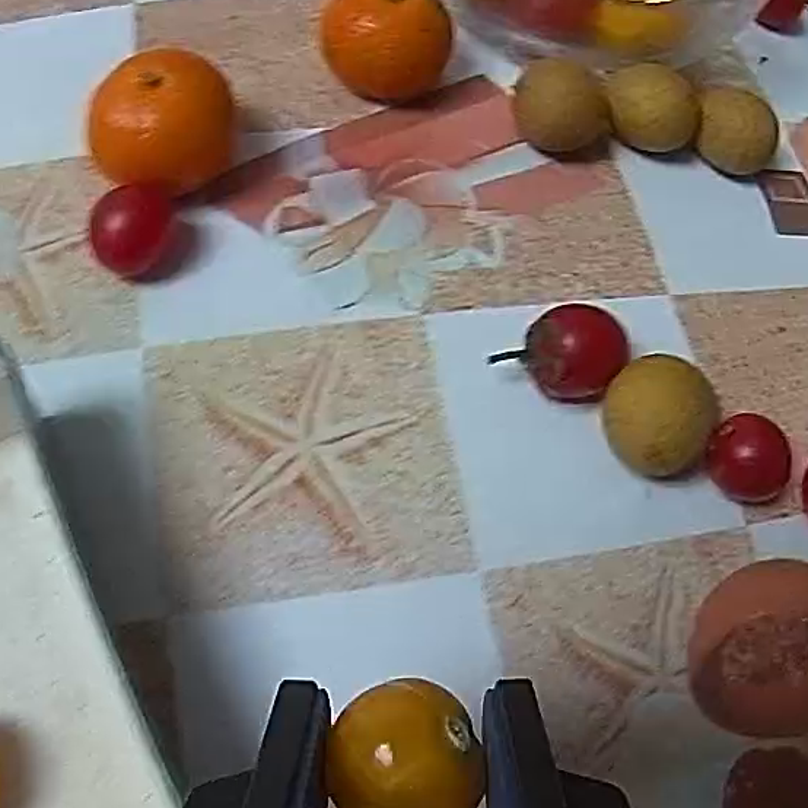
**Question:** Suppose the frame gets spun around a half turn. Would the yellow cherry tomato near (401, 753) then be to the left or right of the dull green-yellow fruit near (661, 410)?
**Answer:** right

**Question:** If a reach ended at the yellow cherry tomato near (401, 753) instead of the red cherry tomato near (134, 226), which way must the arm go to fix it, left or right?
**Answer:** left

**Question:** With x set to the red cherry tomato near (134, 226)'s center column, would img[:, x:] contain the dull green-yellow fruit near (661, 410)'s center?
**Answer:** yes

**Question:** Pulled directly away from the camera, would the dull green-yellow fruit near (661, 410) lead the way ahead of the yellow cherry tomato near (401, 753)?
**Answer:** yes

